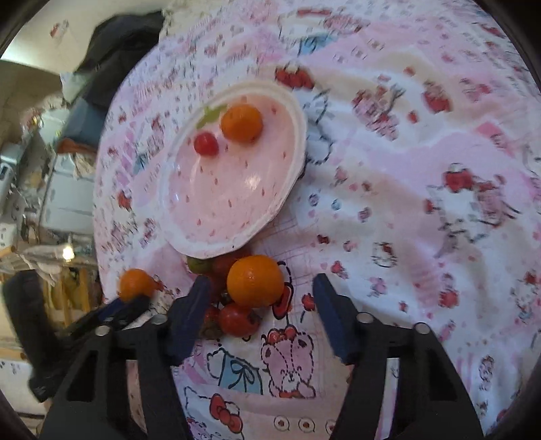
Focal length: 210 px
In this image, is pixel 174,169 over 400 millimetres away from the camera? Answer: nope
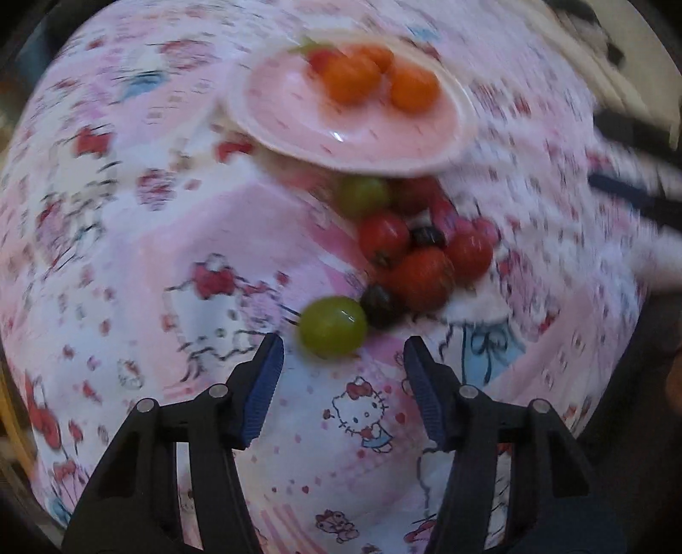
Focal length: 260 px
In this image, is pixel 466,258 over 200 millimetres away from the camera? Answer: nope
